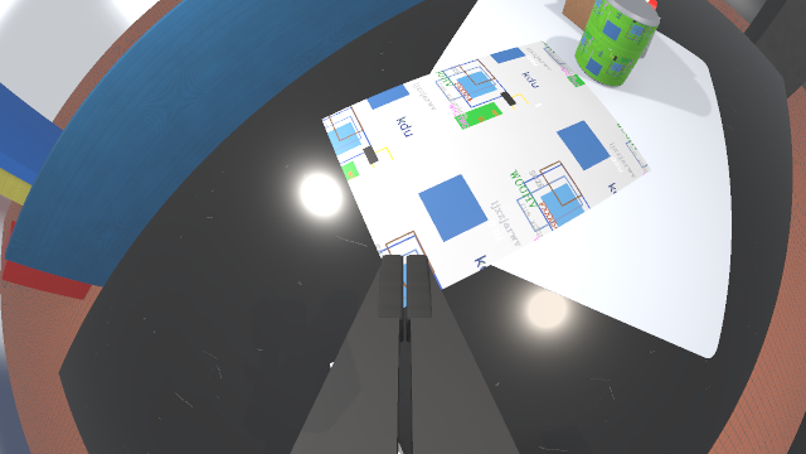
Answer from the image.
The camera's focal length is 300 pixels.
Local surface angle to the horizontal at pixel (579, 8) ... 90°
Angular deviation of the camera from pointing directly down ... 18°
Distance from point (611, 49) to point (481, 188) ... 223mm
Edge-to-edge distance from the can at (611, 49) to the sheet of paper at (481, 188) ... 11mm
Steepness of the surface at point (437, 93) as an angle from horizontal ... 0°
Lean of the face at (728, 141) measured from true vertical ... 89°
